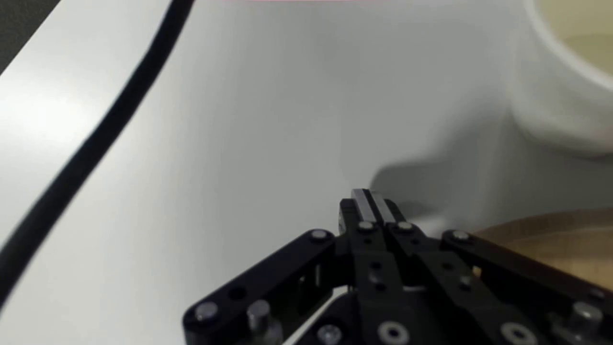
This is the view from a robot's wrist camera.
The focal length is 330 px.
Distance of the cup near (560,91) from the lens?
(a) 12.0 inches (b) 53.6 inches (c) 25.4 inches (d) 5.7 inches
(d) 5.7 inches
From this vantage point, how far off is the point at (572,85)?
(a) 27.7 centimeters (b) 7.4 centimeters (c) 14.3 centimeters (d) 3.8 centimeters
(c) 14.3 centimeters
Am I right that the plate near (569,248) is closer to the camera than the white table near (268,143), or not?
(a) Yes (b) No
(a) Yes
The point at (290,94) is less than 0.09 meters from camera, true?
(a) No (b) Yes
(a) No
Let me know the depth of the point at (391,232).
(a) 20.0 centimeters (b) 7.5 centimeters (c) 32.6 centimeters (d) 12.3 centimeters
(d) 12.3 centimeters
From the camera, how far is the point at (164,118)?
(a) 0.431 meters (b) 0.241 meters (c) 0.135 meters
(b) 0.241 meters
